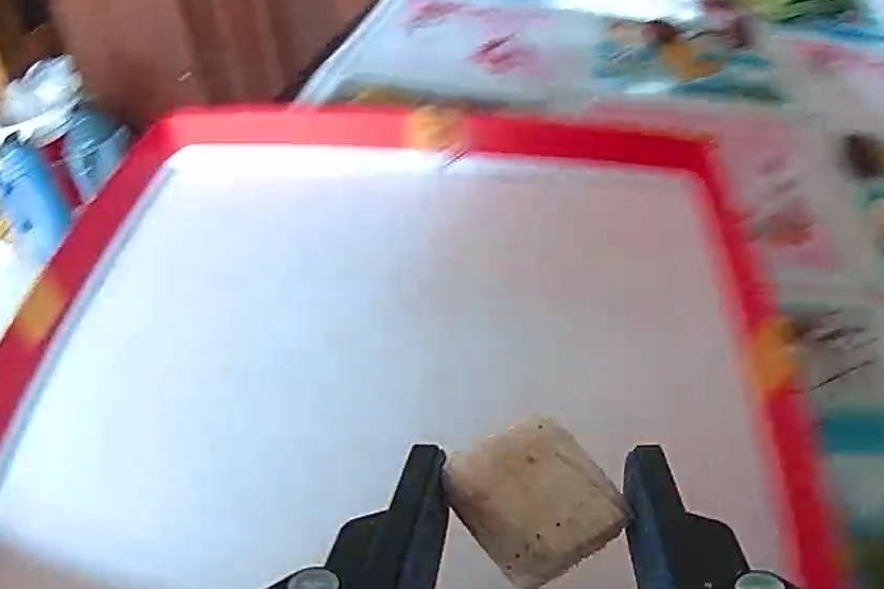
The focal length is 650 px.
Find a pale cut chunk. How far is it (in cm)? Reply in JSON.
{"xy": [530, 495], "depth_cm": 10.1}
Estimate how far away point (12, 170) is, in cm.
114.9
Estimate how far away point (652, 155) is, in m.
0.28
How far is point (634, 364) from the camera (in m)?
0.22
